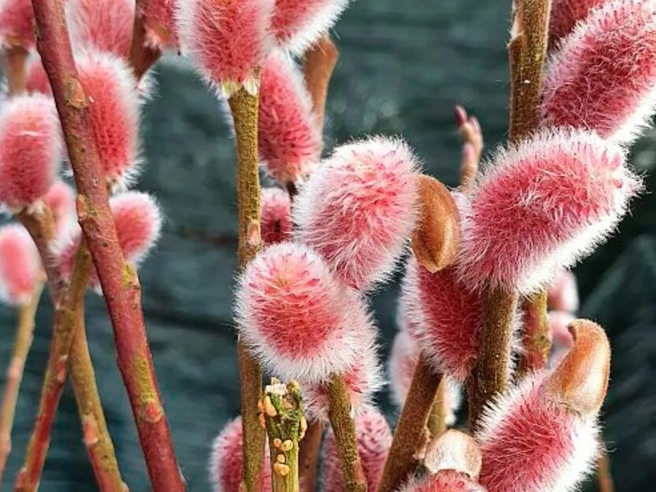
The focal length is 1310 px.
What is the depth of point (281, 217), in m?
0.200
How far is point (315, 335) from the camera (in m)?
0.167
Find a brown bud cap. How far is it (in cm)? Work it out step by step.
Location: (436, 227)
Endpoints: (435, 179), (437, 270)
Span in the image = √((437 − 435)² + (270 − 179)²) = 91 px
Physical span ≈ 1.2 cm
Distance from the camera = focal length × physical span ÷ span in the image = 1310 × 1.2 ÷ 91 = 17.3 cm
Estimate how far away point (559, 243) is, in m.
0.160
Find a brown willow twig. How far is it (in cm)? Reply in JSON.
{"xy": [112, 489], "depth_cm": 20.5}
